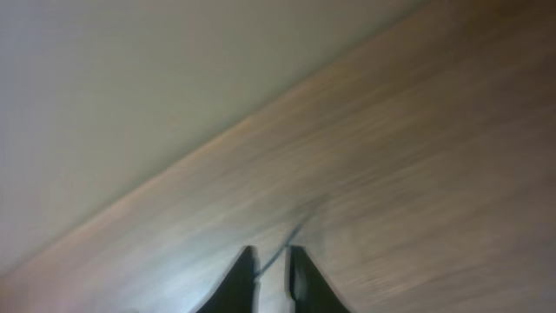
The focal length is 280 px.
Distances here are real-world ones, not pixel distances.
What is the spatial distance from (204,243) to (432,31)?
0.535 metres

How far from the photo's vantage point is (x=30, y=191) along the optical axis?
57.7 centimetres

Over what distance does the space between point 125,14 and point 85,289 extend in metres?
0.566

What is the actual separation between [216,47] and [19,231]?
662 millimetres

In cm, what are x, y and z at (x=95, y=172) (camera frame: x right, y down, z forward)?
(-37.9, 3.6, 59.1)

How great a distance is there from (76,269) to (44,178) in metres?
0.226

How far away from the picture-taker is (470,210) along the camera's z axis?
13.60 inches

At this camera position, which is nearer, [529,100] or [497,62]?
[529,100]

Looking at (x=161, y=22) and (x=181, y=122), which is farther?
(x=181, y=122)

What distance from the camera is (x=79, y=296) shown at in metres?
0.597

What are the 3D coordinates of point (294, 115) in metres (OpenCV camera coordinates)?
(0.037, -0.076, 0.527)

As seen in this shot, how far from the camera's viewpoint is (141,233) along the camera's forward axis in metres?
0.587

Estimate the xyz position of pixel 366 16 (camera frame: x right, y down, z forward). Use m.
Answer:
(0.159, -0.244, 0.490)

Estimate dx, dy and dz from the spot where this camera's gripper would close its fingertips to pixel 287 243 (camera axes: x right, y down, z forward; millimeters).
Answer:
(20, 100, 341)

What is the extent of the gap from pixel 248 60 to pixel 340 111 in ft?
0.600

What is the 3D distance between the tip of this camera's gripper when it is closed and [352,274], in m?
0.326

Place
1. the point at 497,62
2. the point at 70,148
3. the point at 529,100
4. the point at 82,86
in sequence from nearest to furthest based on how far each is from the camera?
1. the point at 529,100
2. the point at 497,62
3. the point at 82,86
4. the point at 70,148

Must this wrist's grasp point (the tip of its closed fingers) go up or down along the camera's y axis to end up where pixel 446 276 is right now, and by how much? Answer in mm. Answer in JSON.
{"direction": "down", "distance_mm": 108}

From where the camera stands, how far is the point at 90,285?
0.594 meters

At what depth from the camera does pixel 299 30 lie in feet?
1.553

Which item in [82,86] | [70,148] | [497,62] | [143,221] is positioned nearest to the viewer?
[497,62]

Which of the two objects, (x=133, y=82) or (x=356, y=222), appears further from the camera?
(x=133, y=82)

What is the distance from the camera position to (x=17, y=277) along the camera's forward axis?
0.729m

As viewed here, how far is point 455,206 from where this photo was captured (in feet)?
1.163

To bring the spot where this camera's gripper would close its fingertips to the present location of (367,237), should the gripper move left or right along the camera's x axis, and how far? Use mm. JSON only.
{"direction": "right", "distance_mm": 126}

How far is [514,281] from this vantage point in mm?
303

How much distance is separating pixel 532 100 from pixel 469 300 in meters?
0.266
